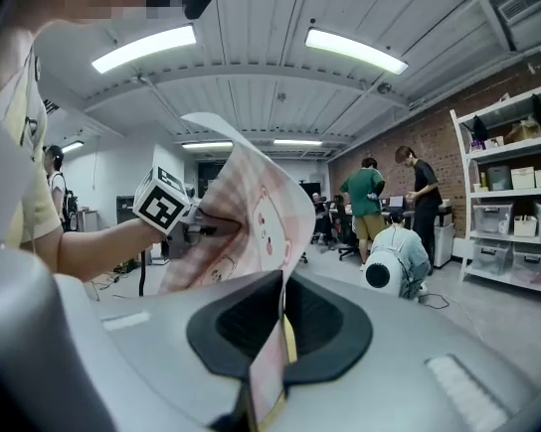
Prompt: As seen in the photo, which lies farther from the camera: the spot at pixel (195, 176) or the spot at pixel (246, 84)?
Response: I'd go with the spot at pixel (195, 176).

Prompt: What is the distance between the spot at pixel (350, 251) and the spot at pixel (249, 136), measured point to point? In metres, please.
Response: 3.43 meters

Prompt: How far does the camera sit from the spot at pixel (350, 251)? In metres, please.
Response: Looks like 2.44 meters.

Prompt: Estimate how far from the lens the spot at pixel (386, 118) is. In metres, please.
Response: Close to 2.24 meters.

